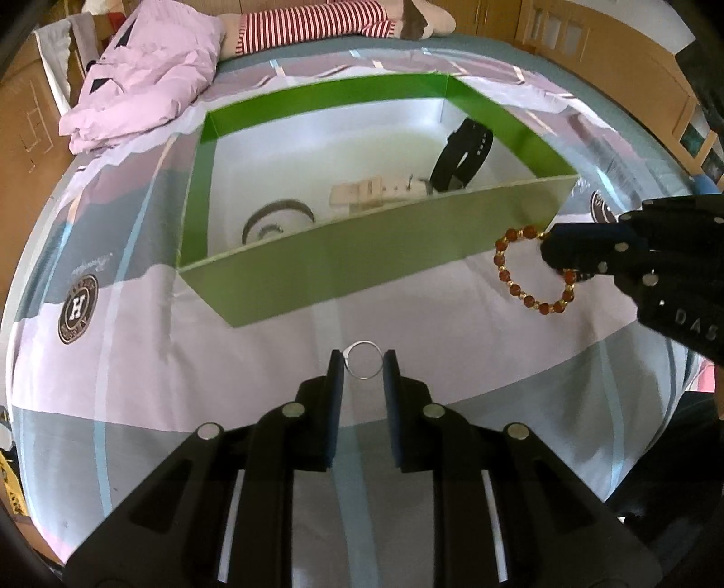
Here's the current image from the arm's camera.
How much further away from here is the black watch at (458,155) than the green box at (325,254)?
A) 9.7 cm
B) 2.9 cm
C) 5.3 cm
D) 17.7 cm
C
Could you estimate how far the striped bedsheet at (136,370) is from the camera?
A) 15.1 cm
B) 7.5 cm
A
How far is point (432,409) from me, looking through this camera?
A) 20.5 cm
B) 8.0 cm
C) 12.8 cm
D) 5.0 cm
B
